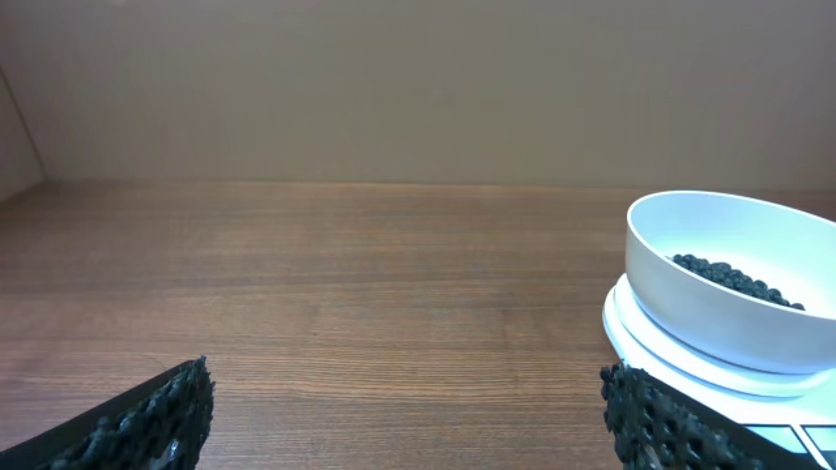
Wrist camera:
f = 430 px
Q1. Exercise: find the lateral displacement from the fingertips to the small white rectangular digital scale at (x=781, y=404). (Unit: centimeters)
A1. 23.1 cm to the right.

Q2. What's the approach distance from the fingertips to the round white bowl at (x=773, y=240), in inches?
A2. 9.3 in.

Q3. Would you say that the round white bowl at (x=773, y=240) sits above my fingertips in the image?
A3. Yes.

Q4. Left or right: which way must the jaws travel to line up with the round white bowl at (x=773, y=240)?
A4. Right.

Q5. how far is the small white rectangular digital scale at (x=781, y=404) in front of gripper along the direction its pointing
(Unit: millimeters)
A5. 122 mm.

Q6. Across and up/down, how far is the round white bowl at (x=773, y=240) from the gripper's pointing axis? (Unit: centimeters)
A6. 29.0 cm to the right, 8.2 cm down.

